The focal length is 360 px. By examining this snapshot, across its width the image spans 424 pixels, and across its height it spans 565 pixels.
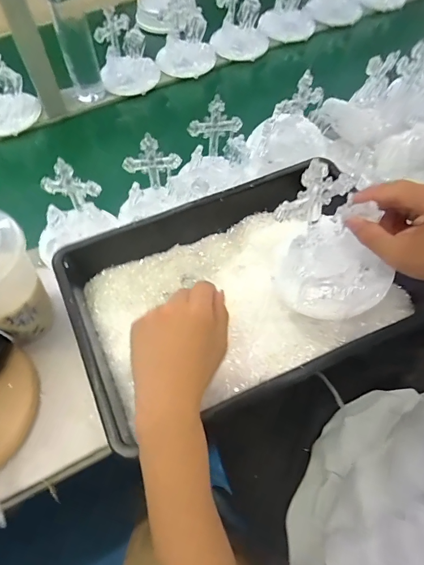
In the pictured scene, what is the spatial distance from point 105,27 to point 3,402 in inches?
28.44

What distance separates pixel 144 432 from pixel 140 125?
2.350 feet

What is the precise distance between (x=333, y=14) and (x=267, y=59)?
0.686 feet

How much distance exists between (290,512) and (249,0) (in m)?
0.981

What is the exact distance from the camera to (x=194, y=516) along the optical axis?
0.327 metres

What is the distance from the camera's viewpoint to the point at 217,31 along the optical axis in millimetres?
835

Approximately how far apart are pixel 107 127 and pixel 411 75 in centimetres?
57.9

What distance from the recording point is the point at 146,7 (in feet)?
3.123

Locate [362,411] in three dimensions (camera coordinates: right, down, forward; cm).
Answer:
(20.6, 18.0, 49.0)

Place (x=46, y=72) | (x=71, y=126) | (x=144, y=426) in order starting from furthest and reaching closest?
(x=71, y=126) → (x=46, y=72) → (x=144, y=426)

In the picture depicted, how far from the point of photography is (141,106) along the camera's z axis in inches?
31.81

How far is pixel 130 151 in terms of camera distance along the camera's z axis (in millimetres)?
822

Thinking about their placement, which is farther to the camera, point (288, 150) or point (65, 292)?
point (288, 150)

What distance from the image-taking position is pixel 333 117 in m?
0.634

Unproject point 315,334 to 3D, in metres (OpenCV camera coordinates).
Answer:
(0.125, 0.066, 0.438)

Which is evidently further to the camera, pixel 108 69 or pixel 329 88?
pixel 329 88

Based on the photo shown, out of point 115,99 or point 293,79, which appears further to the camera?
point 293,79

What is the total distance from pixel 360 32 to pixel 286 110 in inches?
21.19

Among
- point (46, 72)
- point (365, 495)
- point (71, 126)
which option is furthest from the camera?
point (71, 126)

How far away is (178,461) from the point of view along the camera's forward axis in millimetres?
318

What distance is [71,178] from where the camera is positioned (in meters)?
0.502

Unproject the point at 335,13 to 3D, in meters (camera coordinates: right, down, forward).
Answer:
(0.296, -0.647, 0.936)

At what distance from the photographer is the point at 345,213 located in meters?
0.366
